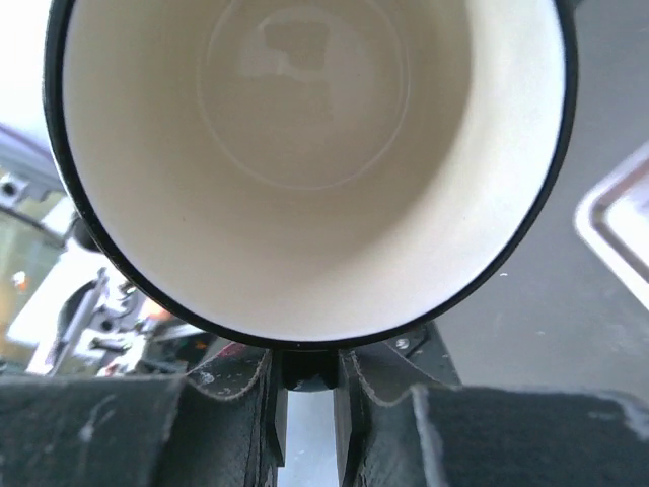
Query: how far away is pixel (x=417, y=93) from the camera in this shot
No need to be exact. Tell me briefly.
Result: The camera is 12 centimeters from pixel (x=417, y=93).
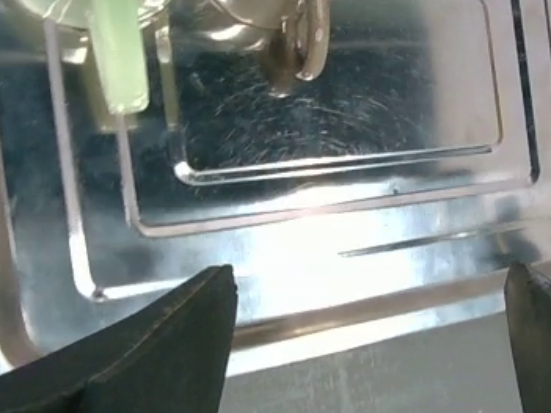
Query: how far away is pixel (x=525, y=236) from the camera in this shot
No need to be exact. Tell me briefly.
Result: The camera is 33 centimeters from pixel (x=525, y=236).
